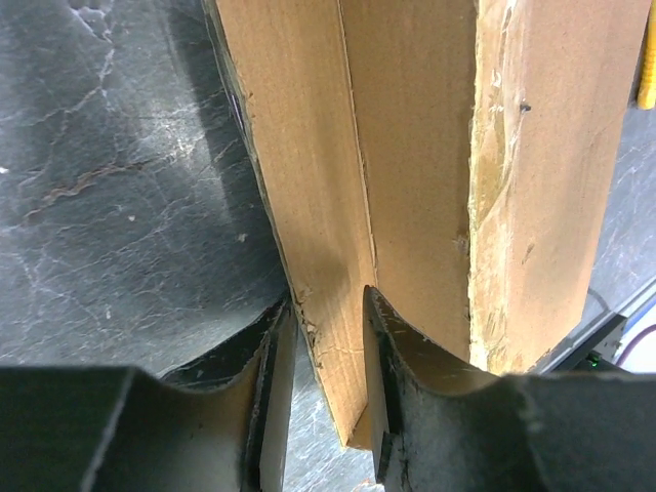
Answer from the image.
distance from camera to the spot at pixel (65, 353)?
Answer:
That's 110 mm.
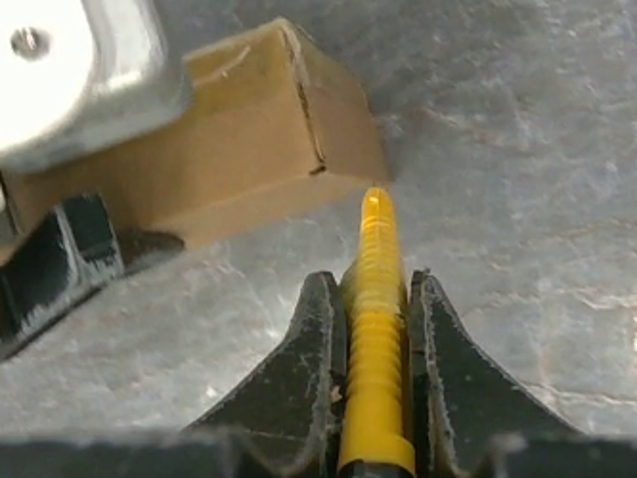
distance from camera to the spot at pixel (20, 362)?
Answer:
That's 381 mm.
